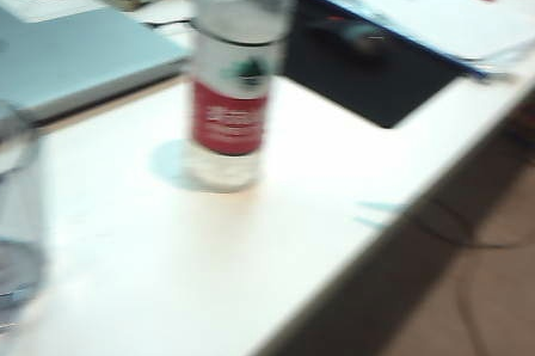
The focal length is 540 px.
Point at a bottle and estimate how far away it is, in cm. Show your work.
Position in the image: (233, 47)
Edge pixels: (194, 32), (285, 38)
Size in the image = √((285 − 194)² + (38 − 32)²) = 91 px
True size ≈ 6.1 cm
Depth = focal length × true size ÷ size in the image = 540 × 6.1 ÷ 91 = 36.2 cm
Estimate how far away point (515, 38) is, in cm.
74.7
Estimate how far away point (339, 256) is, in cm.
38.3
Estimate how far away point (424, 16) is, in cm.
75.6
